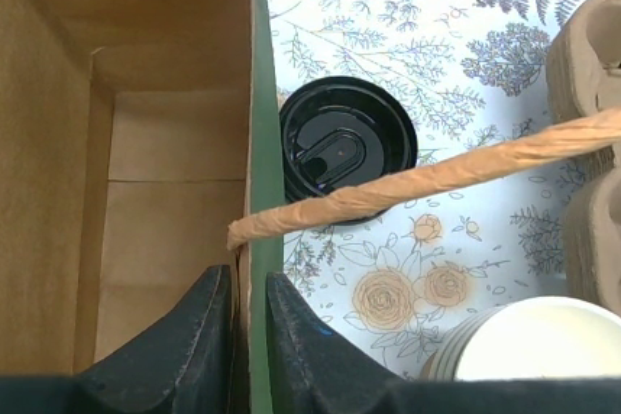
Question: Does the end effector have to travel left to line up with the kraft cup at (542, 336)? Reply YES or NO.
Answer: NO.

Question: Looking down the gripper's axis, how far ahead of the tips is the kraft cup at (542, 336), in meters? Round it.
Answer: Roughly 0.03 m.

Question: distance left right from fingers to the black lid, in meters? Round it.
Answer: 0.06 m right.

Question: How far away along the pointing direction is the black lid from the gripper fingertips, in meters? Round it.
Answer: Roughly 0.19 m.

